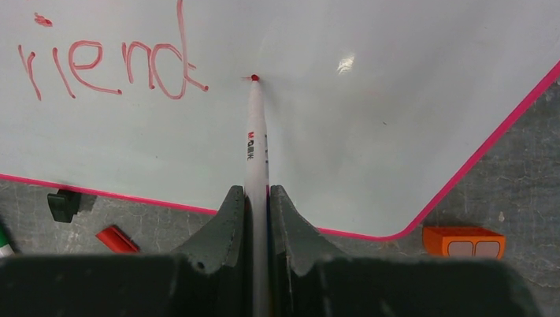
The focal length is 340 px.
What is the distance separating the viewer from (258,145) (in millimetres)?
148

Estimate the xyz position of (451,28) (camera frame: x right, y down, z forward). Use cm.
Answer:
(7.9, -6.0, 15.9)

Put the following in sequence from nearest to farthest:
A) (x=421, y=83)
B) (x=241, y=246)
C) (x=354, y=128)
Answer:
(x=241, y=246) → (x=421, y=83) → (x=354, y=128)

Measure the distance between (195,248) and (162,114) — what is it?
14.2 cm

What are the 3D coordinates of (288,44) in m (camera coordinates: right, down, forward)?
(0.004, -0.056, 0.167)

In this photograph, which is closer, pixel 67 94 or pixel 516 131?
pixel 67 94

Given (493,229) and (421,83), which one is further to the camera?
(493,229)

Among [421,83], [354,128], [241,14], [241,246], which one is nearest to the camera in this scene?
[241,246]

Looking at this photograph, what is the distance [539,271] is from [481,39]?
324 millimetres

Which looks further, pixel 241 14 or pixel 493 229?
pixel 493 229

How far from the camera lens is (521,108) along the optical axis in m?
0.19

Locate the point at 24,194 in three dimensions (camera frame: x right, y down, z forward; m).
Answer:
(-0.218, 0.031, 0.277)

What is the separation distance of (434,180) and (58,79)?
0.789 feet

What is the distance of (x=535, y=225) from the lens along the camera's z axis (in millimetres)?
365

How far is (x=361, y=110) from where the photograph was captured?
19.3 centimetres

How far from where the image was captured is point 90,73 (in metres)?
0.18

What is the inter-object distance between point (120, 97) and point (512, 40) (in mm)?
206

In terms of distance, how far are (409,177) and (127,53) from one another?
18.7cm

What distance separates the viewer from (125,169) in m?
0.24

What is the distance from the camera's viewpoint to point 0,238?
0.881ft

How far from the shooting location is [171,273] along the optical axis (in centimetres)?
3.2

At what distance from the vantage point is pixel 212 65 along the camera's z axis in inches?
6.97

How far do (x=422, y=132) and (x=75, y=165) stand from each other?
0.24 meters
